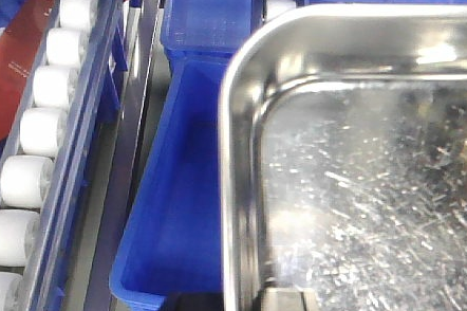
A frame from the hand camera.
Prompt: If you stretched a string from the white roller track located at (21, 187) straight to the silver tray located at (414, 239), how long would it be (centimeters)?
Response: 22.0 cm

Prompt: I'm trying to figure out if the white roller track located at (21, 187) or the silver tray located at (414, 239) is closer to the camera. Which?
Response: the silver tray

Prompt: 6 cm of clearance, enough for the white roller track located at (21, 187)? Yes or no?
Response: yes

